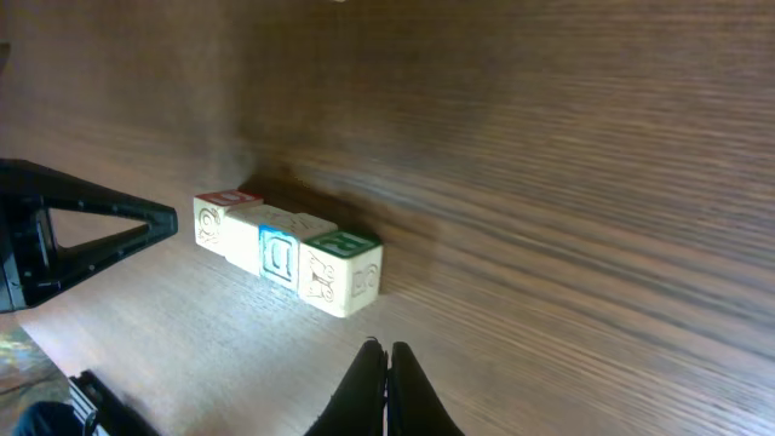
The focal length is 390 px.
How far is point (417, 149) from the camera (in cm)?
17.6
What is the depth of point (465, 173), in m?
0.165
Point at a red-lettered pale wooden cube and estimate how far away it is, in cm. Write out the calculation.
Position in the image: (213, 204)
Edges: (196, 243), (235, 190)
Size in the image = sqrt((235 - 196)^2 + (243 - 190)^2) = 66 px
Real size ≈ 3.9 cm
Depth = focal length * real size / size in the image = 390 * 3.9 / 66 = 23.0 cm
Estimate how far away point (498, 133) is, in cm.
15.4
